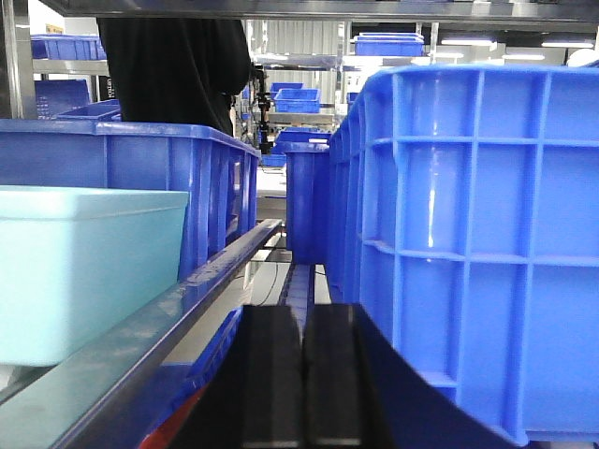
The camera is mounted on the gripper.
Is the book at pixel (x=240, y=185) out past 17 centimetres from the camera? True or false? Not in this picture
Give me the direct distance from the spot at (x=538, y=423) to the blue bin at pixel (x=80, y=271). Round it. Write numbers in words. Twenty-six centimetres
